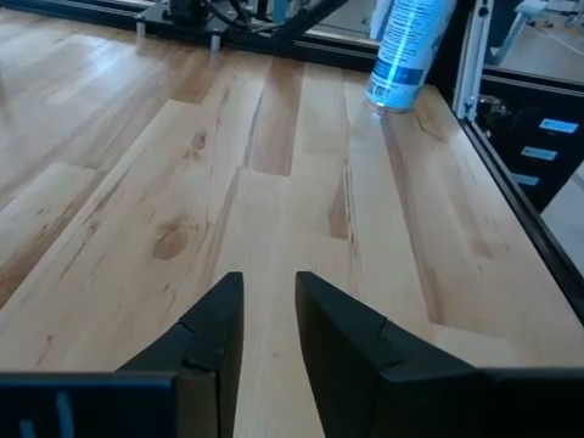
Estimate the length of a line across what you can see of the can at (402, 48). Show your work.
Physical size ≈ 5.6 cm
Edge pixels: (382, 40), (432, 60)
Size in pixels = √((432 − 382)² + (60 − 40)²) = 54 px
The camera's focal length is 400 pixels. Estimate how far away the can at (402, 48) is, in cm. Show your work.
Distance = focal length × physical size ÷ size in pixels = 400 × 5.6 ÷ 54 = 41.5 cm
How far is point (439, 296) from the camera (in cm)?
23.7
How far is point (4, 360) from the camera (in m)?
0.17
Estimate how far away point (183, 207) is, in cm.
27.2
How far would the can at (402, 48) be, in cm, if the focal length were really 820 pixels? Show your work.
Distance = focal length × physical size ÷ size in pixels = 820 × 5.6 ÷ 54 = 85.0 cm
